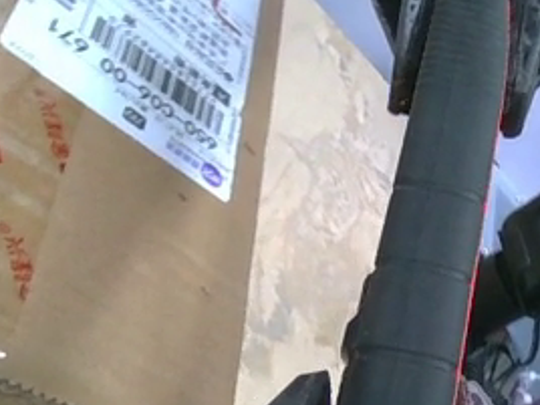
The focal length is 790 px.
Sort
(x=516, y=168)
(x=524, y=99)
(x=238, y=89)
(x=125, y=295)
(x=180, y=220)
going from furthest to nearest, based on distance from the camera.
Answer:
(x=516, y=168) → (x=238, y=89) → (x=180, y=220) → (x=125, y=295) → (x=524, y=99)

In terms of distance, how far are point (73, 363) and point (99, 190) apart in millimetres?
48

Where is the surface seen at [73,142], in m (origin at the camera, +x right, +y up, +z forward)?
(-0.047, 0.014, 0.209)

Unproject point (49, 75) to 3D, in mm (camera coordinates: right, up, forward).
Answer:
(-54, 31, 214)

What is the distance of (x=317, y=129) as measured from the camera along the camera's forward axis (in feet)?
2.239

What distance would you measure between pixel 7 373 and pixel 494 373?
1.865 ft

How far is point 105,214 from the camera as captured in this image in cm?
20.4

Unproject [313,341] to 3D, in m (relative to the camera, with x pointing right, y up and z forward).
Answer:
(0.030, -0.095, 0.537)

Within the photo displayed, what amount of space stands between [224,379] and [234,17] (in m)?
0.144

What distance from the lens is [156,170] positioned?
0.741 ft

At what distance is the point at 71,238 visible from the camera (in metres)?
0.193

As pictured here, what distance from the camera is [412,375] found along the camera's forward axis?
11.8 centimetres

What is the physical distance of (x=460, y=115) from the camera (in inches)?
5.50

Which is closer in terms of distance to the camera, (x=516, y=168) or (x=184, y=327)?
(x=184, y=327)

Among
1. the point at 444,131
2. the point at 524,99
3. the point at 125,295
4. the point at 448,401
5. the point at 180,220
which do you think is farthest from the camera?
the point at 180,220

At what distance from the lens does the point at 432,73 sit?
14.5 cm

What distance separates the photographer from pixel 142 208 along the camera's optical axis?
214 millimetres

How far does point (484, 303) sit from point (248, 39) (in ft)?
1.367

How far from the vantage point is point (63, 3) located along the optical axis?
0.232 meters

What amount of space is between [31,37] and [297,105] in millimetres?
475

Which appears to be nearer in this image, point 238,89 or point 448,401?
point 448,401

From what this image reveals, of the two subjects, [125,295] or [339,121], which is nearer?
[125,295]

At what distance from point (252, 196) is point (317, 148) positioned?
0.420 m
